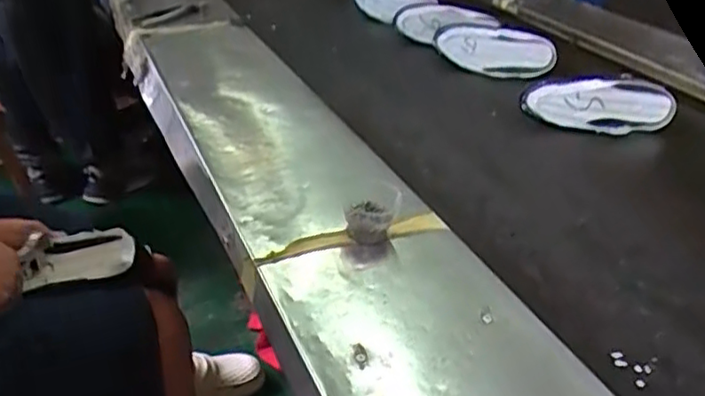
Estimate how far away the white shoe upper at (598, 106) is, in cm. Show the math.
Edges: (520, 101), (677, 108)
Actual span: about 25.0 cm
Span in the image = sqrt((677 - 520)^2 + (108 - 101)^2) = 157 px
Focal length: about 650 px
Distance from the camera = focal length * actual span / span in the image = 650 * 25.0 / 157 = 103.5 cm
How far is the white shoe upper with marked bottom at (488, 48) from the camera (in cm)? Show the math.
Edges: (434, 47), (557, 57)
Actual span: about 23.5 cm
Span in the image = sqrt((557 - 434)^2 + (57 - 47)^2) = 123 px
Distance from the camera = focal length * actual span / span in the image = 650 * 23.5 / 123 = 124.2 cm
